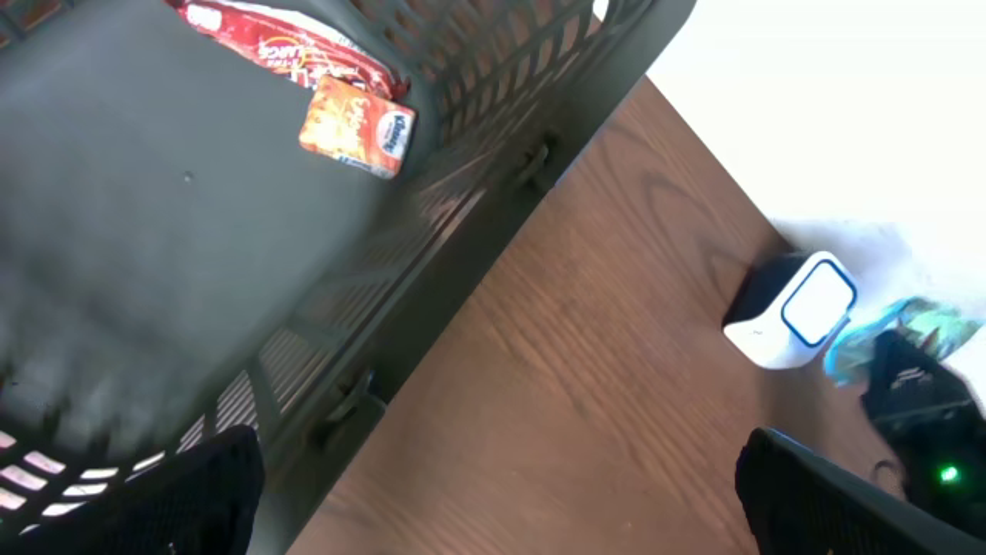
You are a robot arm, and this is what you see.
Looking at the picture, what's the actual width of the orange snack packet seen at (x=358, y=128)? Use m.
I'd say 0.074 metres.
